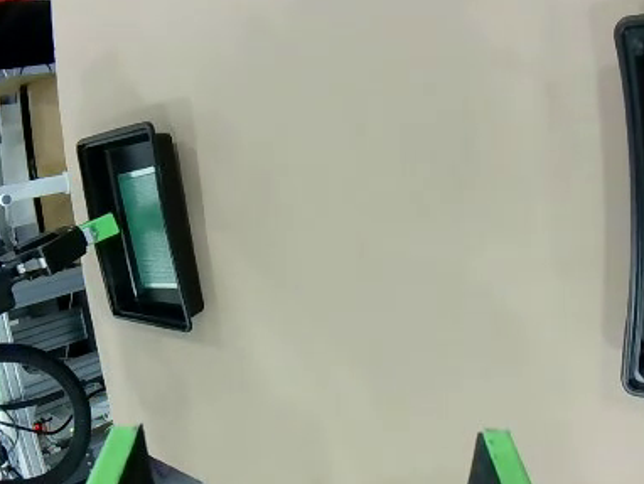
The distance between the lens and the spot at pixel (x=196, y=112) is 500 millimeters.
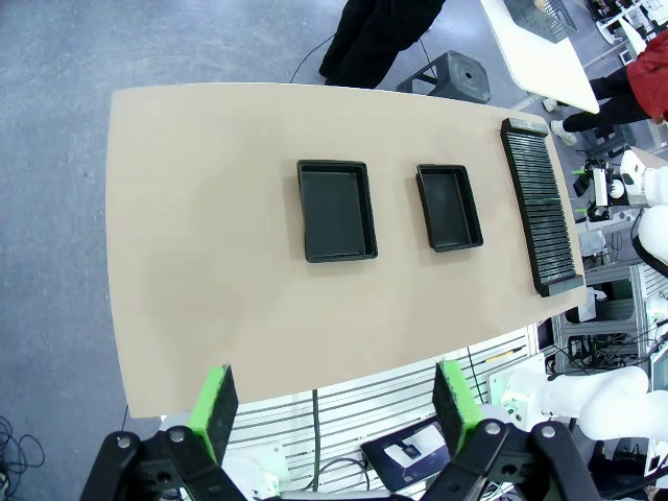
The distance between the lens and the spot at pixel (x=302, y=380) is 637 millimeters.
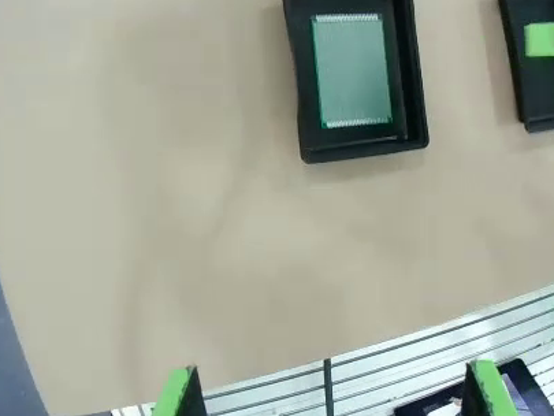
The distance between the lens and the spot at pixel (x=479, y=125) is 541 millimeters.
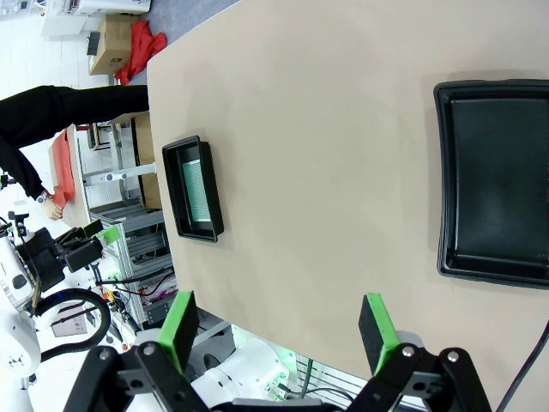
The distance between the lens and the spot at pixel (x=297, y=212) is 429 millimeters.
